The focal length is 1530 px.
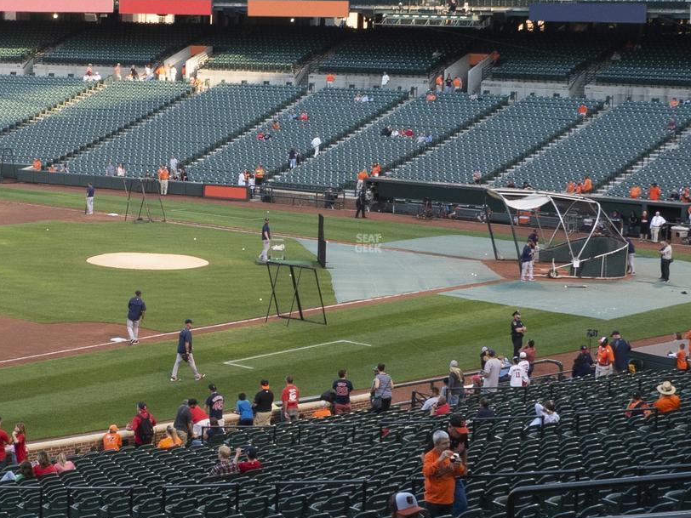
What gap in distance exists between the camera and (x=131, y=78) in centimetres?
7878

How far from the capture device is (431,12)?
69.9 meters

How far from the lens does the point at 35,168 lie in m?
68.1

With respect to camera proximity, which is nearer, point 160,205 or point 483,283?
point 483,283

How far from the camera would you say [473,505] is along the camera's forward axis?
1461cm

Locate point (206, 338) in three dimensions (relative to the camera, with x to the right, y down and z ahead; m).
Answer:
(-3.25, 1.85, 35.66)

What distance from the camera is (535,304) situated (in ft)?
136

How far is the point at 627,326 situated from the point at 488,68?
34.9 meters

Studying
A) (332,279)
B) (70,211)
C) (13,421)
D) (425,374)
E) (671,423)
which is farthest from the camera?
(70,211)

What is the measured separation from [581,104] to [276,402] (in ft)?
127

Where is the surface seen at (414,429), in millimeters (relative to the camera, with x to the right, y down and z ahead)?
(992, 2539, 23031)

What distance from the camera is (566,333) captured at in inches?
1495

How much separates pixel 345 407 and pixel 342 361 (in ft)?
18.2

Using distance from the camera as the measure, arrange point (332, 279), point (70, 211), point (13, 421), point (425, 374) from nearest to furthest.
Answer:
point (13, 421), point (425, 374), point (332, 279), point (70, 211)

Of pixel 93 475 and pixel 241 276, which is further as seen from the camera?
pixel 241 276

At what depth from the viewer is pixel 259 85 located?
2920 inches

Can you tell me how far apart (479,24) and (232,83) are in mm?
12595

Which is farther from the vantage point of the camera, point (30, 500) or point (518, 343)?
point (518, 343)

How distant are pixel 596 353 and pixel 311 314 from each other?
768cm

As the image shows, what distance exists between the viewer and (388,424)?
23993 mm

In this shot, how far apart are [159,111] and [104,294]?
110 ft

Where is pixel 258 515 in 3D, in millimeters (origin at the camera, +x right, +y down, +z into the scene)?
(-947, 2773, 16571)

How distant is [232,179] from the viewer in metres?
64.6
